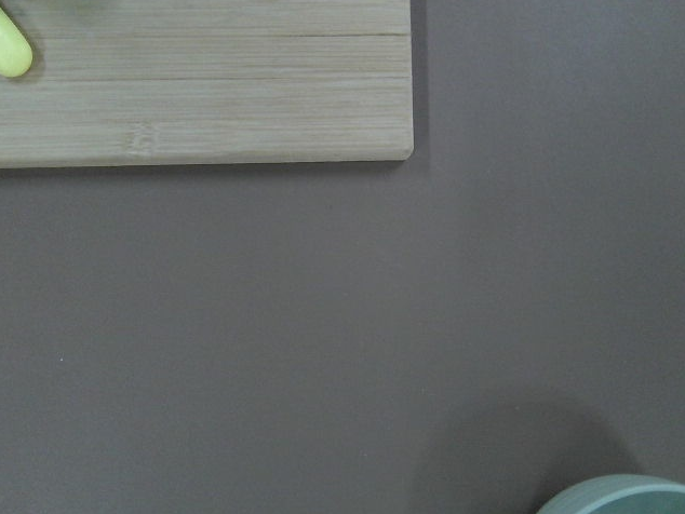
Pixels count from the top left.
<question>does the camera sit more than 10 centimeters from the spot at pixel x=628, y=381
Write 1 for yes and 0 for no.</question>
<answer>1</answer>
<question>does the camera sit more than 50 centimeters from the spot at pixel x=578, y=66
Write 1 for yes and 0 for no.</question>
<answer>0</answer>
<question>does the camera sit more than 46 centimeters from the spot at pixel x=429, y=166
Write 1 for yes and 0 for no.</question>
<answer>0</answer>
